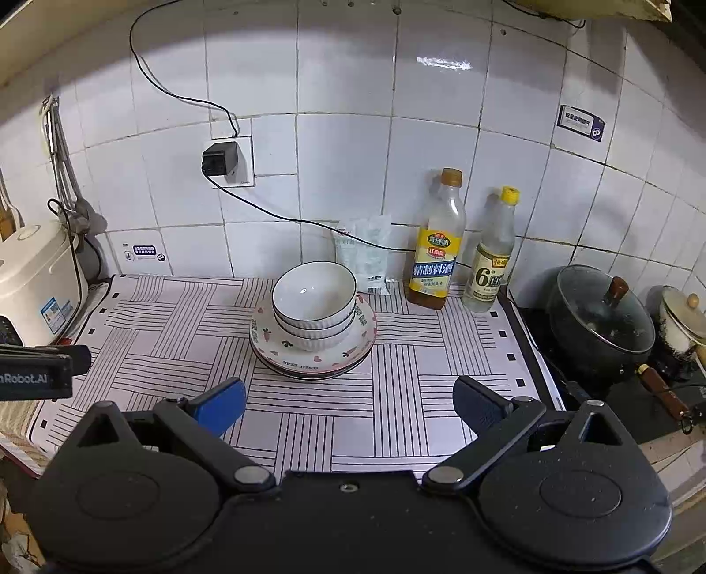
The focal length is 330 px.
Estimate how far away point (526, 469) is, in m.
0.054
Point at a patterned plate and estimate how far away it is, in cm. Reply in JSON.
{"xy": [268, 339], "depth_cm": 49.9}
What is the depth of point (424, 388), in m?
0.475
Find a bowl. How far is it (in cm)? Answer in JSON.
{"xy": [314, 296], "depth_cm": 48.4}
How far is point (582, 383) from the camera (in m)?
0.506
